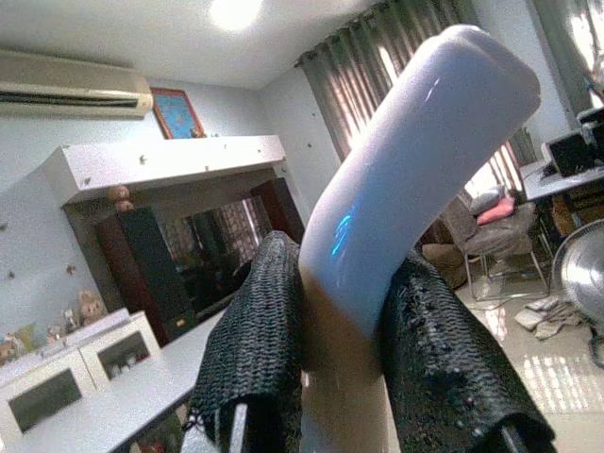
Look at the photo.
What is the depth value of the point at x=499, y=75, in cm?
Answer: That's 6.9 cm.
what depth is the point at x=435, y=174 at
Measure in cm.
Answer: Somewhere near 7.3 cm.
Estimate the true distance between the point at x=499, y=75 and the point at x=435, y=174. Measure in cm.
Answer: It's about 2.1 cm.
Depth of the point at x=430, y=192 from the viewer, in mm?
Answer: Roughly 74 mm from the viewpoint.
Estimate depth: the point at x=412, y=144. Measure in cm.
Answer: It's about 7.2 cm away.
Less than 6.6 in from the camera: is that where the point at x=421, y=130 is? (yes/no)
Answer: yes
